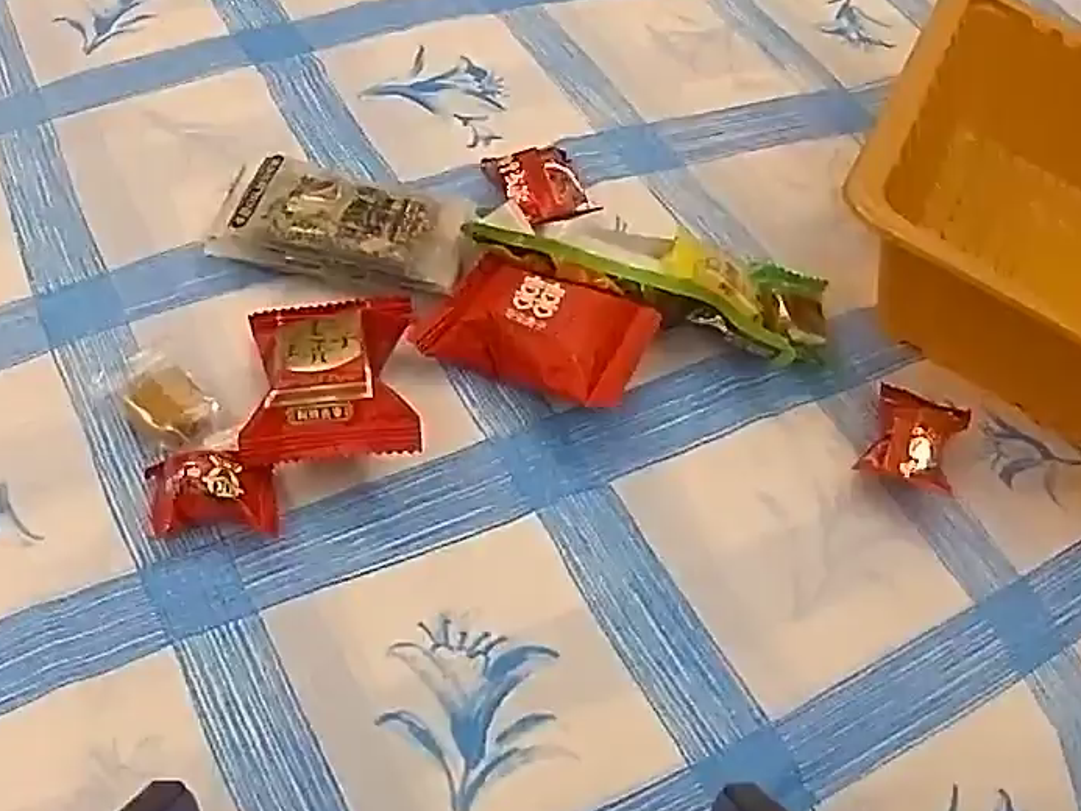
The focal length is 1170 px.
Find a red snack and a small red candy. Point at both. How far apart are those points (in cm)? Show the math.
Red snack: pixel (542, 332), depth ≈ 35.2 cm
Small red candy: pixel (194, 487), depth ≈ 32.0 cm
Offset across the image ≈ 11.0 cm
Depth offset = 35.2 − 32.0 = 3.2 cm
Total distance = √(offset across the image² + depth offset²) = √(11.0² + 3.2²) = 11.5 cm
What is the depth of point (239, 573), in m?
0.327
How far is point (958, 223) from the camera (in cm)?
44.1
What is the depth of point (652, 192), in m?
0.430
